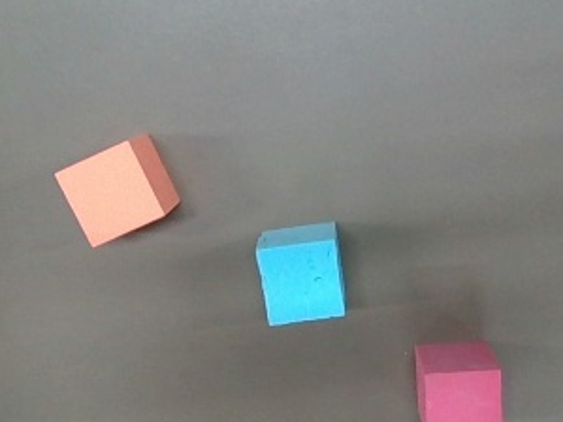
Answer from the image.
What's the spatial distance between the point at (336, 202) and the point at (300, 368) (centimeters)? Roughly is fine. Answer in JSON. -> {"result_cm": 14}
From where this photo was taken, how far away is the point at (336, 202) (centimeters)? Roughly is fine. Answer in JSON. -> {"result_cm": 58}
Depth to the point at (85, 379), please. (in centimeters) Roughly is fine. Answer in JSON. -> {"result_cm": 63}
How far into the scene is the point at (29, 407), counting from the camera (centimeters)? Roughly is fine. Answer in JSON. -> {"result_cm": 63}
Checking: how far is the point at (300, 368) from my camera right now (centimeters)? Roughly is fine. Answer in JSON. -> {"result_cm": 61}
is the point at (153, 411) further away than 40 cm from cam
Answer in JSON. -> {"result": true}
